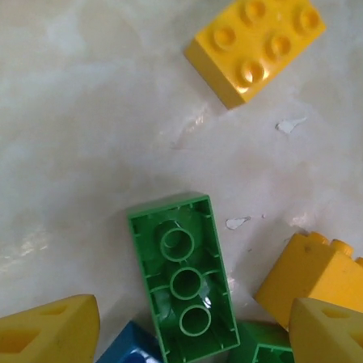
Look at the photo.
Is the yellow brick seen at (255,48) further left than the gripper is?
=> Nope.
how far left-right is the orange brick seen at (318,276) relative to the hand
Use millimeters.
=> Right: 50 millimeters.
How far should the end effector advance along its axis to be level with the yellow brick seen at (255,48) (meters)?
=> 0.066 meters.
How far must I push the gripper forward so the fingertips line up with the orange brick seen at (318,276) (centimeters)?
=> 3.2 centimeters.
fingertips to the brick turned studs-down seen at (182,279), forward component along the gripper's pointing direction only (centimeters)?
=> 3.3 centimeters.
